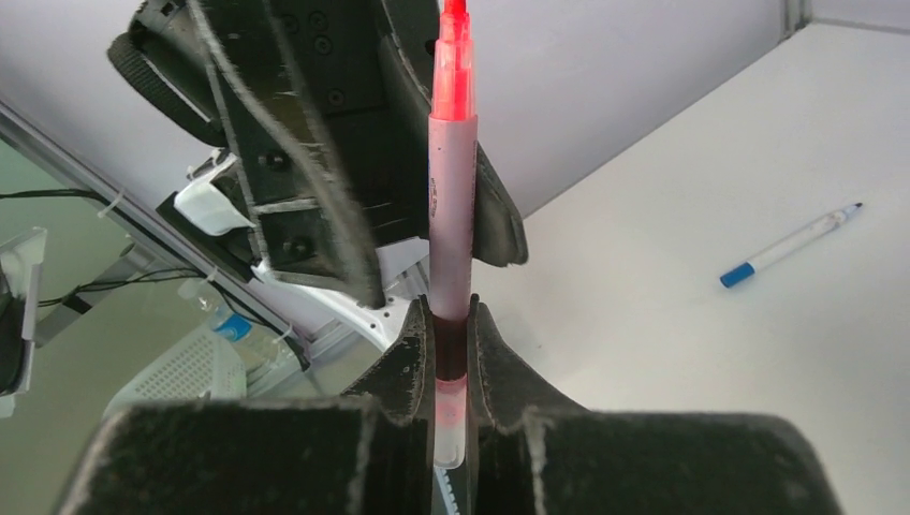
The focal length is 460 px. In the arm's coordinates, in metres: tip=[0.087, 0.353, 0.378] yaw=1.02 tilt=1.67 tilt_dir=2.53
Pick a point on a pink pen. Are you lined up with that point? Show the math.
Pink pen: at (453, 115)
Going straight down, the gripper lands at: (453, 310)
Gap right in the image ~ 0.033 m
Gap up in the image ~ -0.003 m
Image right, in the arm's axes = (cos(yaw), sin(yaw)) = (cos(1.02), sin(1.02)) = (0.523, 0.852)
Image up, in the arm's axes = (-sin(yaw), cos(yaw)) = (-0.852, 0.523)
Move = gap right * image right + gap up * image up = 0.033 * (0.523, 0.852) + (-0.003) * (-0.852, 0.523) = (0.020, 0.027) m
Target = tip + move = (0.087, 0.353) + (0.020, 0.027) = (0.107, 0.380) m
Distance to move = sqrt(0.020**2 + 0.027**2) = 0.034 m
Lined up (within 0.02 m)? 0.034 >= 0.02, so no
